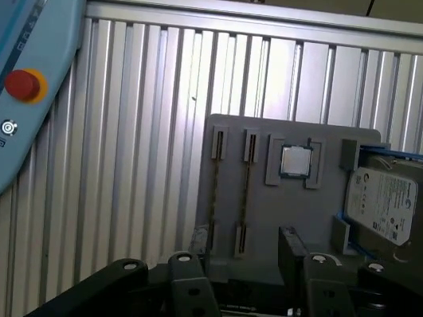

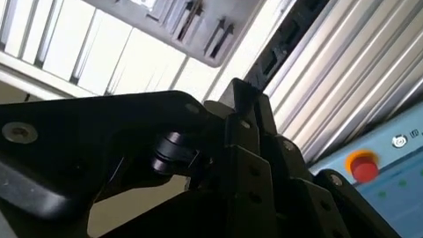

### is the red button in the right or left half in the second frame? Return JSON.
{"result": "right"}

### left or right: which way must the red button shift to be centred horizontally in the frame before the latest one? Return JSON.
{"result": "right"}

